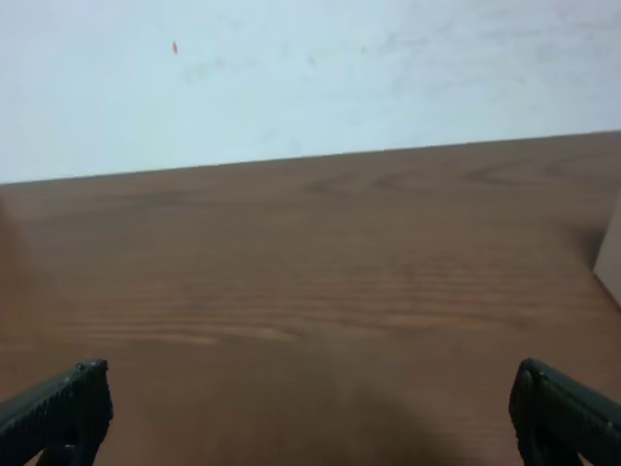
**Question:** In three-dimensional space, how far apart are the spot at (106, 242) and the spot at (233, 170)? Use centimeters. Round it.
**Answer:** about 21cm

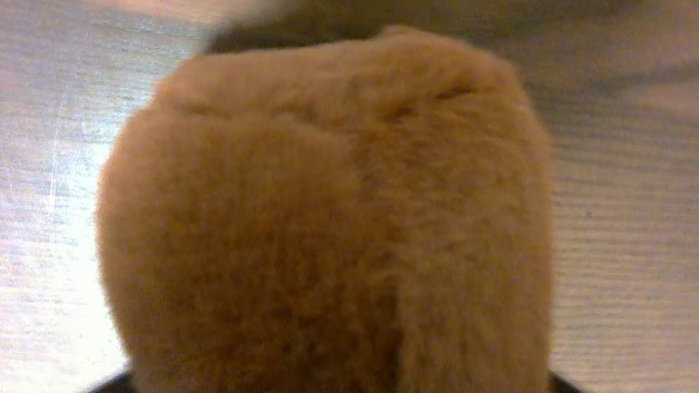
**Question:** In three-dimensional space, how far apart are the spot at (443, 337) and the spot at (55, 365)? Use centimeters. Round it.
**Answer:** about 16cm

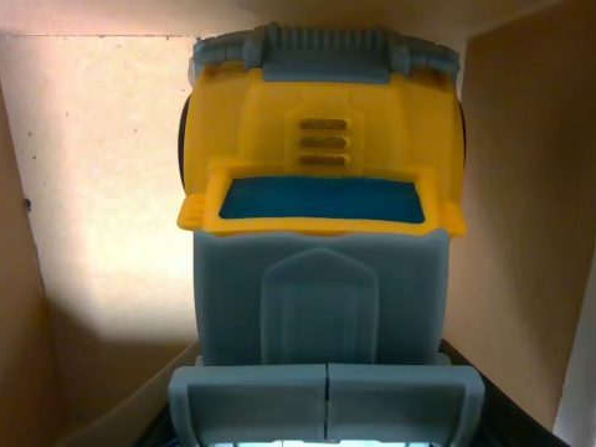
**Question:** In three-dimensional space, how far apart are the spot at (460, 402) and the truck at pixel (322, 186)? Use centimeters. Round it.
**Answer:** about 4cm

